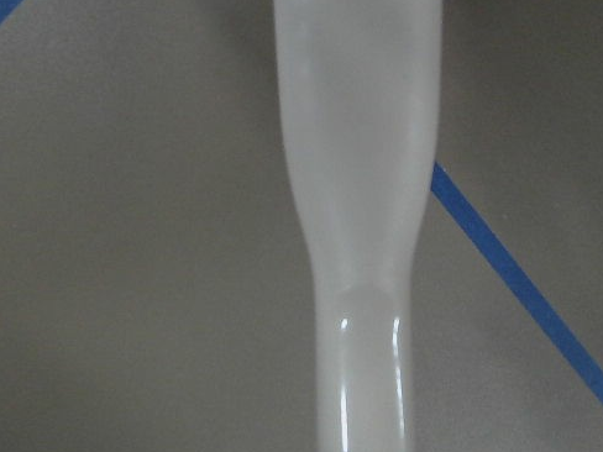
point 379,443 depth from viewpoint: 12.8cm.
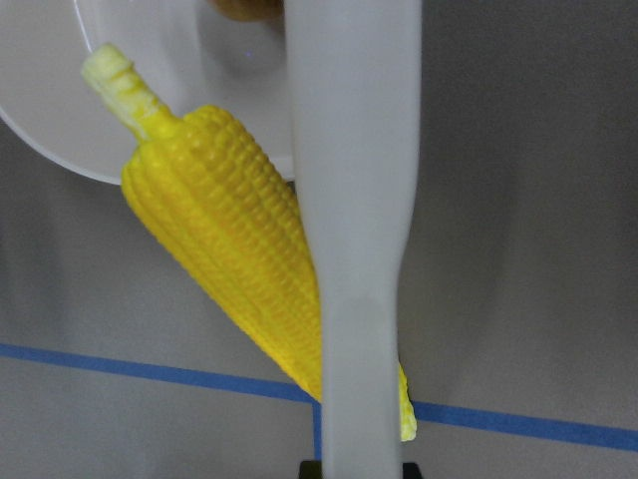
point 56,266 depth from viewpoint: 30.0cm.
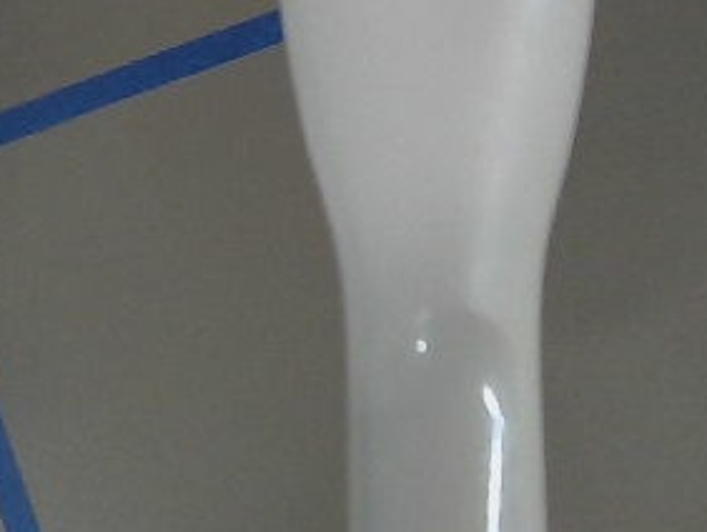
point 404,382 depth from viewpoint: 12.7cm.
